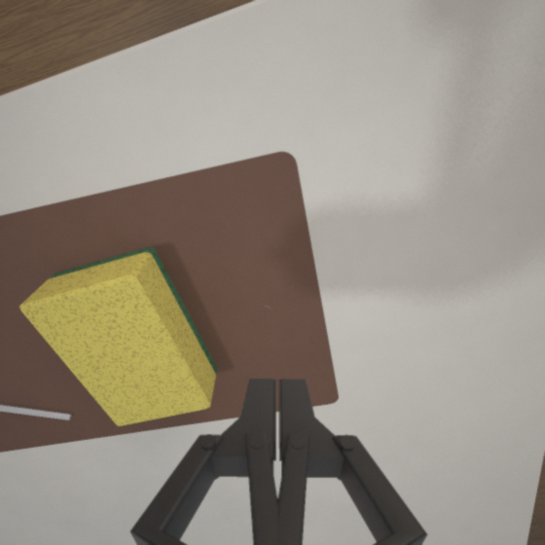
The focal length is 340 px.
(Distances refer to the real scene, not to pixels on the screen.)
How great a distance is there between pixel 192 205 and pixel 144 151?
37mm

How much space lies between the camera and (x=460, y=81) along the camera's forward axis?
164 millimetres

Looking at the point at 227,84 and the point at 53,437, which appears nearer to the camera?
the point at 227,84

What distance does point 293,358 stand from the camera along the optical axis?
255mm

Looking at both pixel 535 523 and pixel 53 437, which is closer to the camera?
pixel 53 437

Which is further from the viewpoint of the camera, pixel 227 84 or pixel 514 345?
pixel 514 345

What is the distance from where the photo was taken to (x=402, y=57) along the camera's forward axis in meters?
0.16

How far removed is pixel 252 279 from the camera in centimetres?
22.0

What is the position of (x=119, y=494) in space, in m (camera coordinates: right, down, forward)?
(-0.159, 0.231, 0.354)

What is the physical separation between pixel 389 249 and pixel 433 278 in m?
0.04

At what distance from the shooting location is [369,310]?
0.766ft

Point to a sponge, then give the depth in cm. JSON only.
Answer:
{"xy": [126, 337], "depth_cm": 19.7}

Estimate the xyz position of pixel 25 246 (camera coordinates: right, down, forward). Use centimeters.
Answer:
(-15.0, -1.6, 20.7)

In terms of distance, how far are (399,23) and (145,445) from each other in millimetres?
356

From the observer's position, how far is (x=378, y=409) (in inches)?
11.26

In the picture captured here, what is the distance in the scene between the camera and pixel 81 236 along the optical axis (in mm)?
204

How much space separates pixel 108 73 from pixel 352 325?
204 millimetres

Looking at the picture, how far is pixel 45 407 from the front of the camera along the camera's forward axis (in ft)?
0.93
